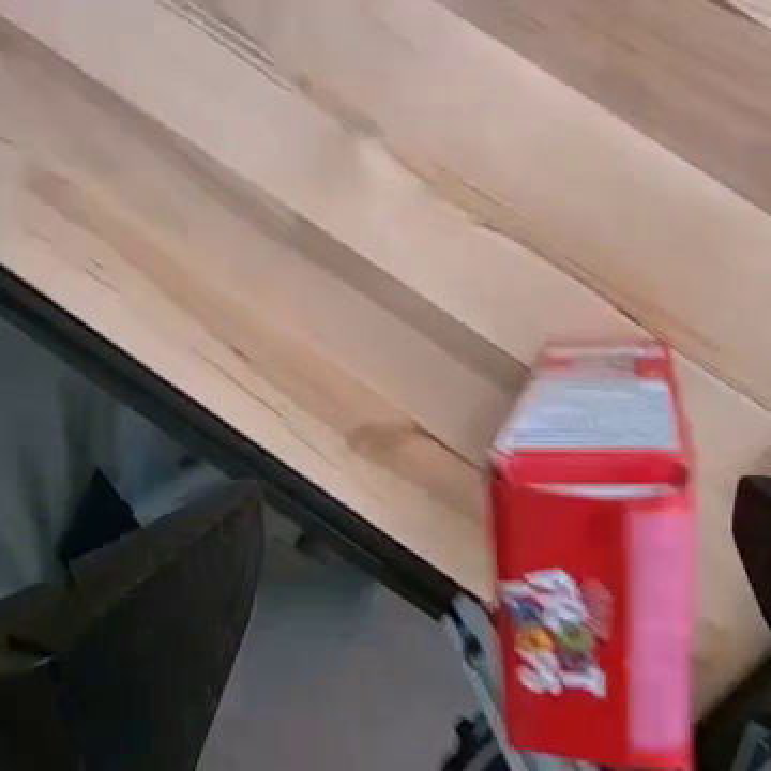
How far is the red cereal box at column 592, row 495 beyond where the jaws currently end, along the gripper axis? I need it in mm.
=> 28mm
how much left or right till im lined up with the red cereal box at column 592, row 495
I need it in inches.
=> Right: 0.8in
